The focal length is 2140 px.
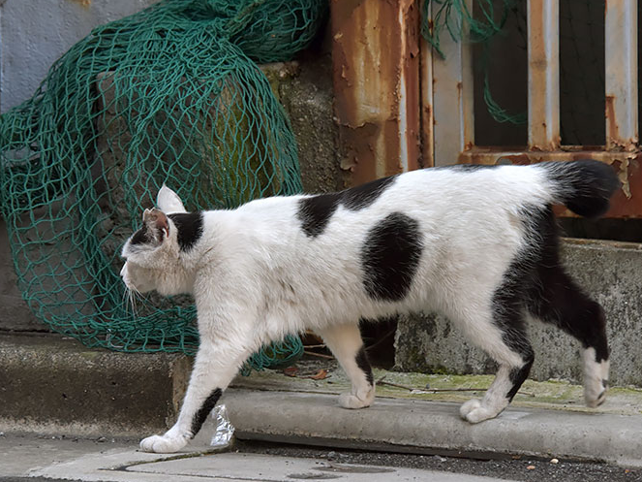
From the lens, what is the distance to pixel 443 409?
342 inches

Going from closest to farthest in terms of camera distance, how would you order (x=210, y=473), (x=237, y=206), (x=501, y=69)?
(x=210, y=473)
(x=237, y=206)
(x=501, y=69)

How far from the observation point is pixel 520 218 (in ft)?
26.1

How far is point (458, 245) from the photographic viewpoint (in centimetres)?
793

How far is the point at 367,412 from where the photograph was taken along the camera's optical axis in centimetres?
871

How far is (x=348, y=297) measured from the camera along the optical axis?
27.0 ft

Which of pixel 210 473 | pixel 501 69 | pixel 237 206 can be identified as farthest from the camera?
pixel 501 69

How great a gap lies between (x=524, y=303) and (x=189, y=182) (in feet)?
7.65

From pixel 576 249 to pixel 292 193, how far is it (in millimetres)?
1452

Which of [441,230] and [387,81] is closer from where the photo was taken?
[441,230]

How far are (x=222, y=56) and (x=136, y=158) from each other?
76 centimetres

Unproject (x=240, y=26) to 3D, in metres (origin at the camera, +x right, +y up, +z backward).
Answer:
(-0.40, 1.06, -10.61)

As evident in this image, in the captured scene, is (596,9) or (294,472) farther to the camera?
(596,9)

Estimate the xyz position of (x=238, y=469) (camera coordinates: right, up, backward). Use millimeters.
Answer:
(-300, -833, -7788)

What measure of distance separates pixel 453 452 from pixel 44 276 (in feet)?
9.66

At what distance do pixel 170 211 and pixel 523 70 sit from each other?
5393 millimetres

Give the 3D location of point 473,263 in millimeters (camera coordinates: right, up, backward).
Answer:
(563, -83, -7919)

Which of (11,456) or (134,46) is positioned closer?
(11,456)

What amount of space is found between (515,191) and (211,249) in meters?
1.19

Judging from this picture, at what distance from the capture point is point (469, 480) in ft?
24.3

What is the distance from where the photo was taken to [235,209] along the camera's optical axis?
8.63m

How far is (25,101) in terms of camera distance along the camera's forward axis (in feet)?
37.6

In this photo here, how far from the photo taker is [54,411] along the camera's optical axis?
9462 millimetres
